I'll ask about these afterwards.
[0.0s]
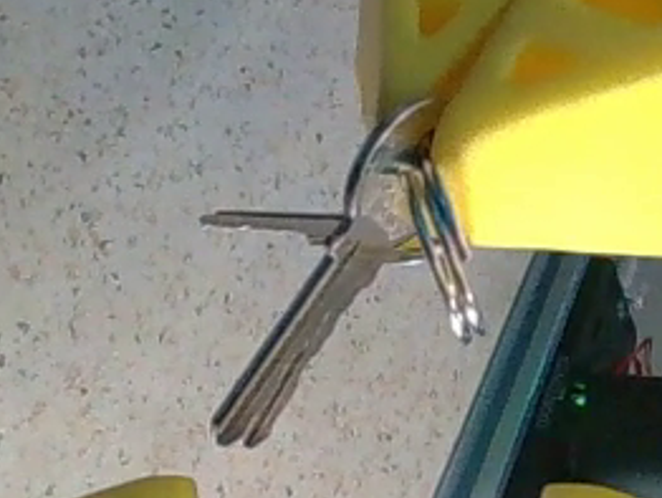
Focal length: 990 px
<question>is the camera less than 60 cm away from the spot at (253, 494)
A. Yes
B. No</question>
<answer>A</answer>
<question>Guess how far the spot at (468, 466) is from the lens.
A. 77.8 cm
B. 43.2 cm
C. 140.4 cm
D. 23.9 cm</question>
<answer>B</answer>
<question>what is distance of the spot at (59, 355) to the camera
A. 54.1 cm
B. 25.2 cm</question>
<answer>B</answer>
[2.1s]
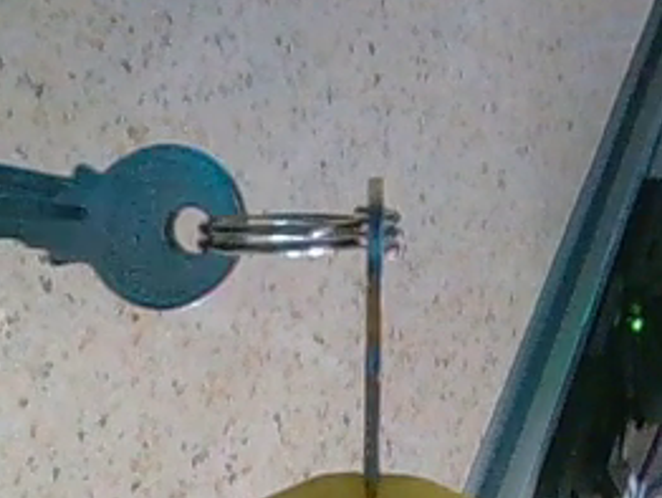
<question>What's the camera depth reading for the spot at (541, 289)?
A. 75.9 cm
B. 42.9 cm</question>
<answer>B</answer>
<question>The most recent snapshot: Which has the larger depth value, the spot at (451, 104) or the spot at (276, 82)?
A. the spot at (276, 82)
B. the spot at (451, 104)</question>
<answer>B</answer>
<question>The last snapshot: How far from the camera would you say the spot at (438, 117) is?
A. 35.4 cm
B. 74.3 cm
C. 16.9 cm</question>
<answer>A</answer>
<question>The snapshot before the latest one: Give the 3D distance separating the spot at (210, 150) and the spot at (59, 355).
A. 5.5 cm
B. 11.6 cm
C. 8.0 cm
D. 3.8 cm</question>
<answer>C</answer>
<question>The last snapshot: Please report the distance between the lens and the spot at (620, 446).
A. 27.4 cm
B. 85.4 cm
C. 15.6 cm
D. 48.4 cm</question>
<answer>D</answer>
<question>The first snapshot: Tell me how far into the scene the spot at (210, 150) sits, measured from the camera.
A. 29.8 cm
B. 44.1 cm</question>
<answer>A</answer>
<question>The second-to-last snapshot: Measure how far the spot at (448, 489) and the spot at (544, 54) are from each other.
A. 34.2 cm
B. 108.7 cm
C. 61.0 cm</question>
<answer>A</answer>
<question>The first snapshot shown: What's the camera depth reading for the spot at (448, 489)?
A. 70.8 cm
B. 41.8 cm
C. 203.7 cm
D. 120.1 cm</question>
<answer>B</answer>
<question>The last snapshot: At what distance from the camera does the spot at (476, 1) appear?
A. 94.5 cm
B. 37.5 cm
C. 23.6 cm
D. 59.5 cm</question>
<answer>B</answer>
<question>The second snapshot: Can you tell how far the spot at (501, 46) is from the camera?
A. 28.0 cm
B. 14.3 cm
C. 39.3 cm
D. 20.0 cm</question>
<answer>C</answer>
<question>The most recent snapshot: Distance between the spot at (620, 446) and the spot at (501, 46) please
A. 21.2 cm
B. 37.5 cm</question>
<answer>A</answer>
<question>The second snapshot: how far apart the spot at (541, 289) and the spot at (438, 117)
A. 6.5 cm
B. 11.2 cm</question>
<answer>B</answer>
